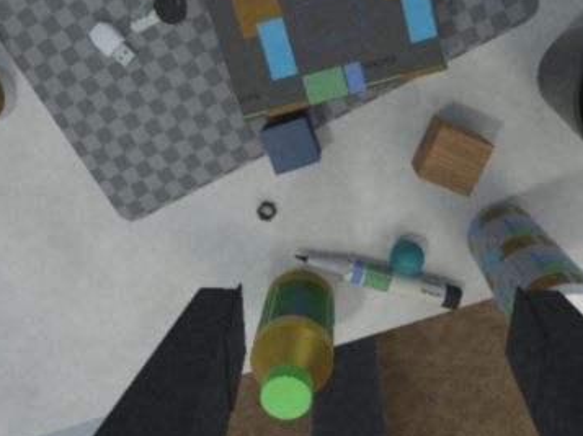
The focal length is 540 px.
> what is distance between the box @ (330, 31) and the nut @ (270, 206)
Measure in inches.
5.5 in.
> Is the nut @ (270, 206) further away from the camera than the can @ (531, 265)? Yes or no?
Yes.
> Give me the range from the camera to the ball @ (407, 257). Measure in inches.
15.2 in.
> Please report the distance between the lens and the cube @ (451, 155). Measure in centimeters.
34.4 cm.
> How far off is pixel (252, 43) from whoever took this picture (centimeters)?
32.5 cm.
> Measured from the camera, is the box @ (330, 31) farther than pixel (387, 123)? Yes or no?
No.
